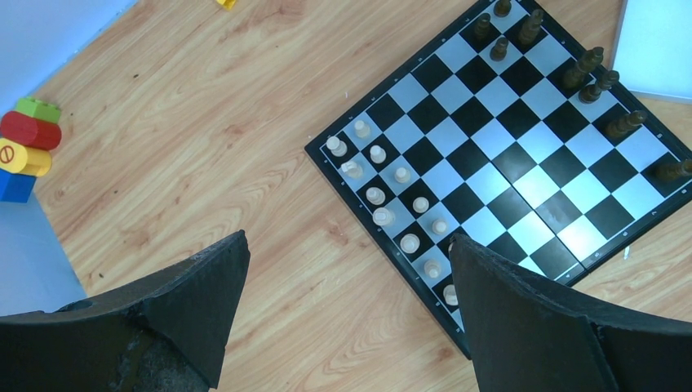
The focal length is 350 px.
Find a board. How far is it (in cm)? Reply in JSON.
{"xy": [543, 187], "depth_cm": 34.4}
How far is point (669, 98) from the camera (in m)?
0.339
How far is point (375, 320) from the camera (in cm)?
38.2
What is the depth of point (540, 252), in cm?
34.1
